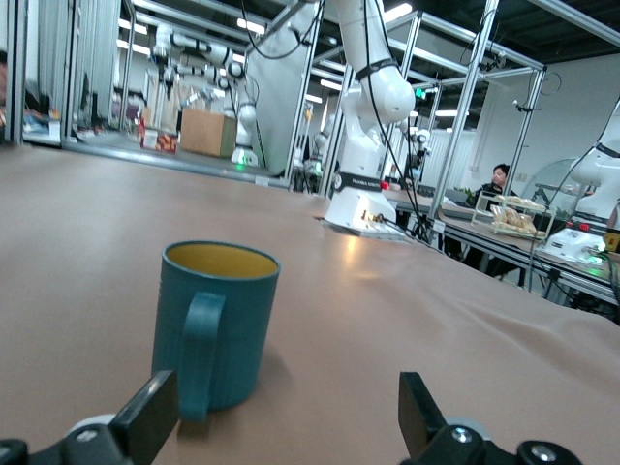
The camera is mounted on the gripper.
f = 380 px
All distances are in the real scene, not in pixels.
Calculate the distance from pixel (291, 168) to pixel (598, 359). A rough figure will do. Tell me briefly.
About 75 in.

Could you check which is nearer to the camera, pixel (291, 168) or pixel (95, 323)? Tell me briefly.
Pixel (95, 323), I think.

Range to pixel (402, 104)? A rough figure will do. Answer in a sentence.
The depth is 35 in.

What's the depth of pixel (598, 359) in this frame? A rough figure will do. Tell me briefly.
Approximately 18 in.

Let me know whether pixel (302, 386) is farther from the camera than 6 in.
Yes

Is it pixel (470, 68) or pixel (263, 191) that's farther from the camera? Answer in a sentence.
Pixel (470, 68) is further away.

